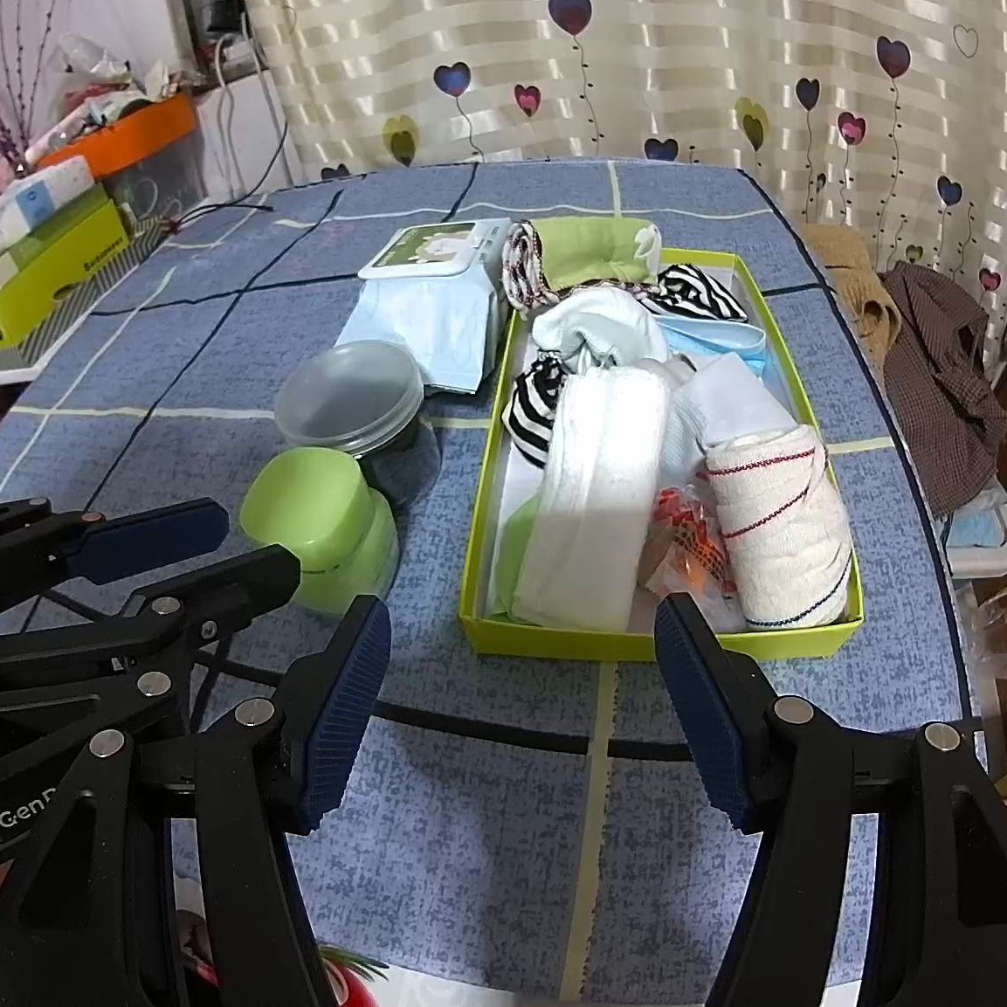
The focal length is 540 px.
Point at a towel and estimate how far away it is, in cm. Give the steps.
Pixel: (575, 579)
Edge pixels: (567, 626), (621, 368)
Size in pixels = sqrt((621 - 567)^2 + (626 - 368)^2) = 264 px
Real size: about 10.1 cm
Distance from the camera = focal length * real size / size in pixels = 540 * 10.1 / 264 = 20.7 cm
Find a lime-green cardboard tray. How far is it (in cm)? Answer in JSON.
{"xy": [493, 634], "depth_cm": 19.1}
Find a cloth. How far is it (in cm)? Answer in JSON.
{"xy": [949, 413], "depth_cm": 56.0}
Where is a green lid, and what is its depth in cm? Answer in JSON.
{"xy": [309, 504], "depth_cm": 19.0}
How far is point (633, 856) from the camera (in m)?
0.15
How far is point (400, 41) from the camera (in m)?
0.52
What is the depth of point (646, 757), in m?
0.17
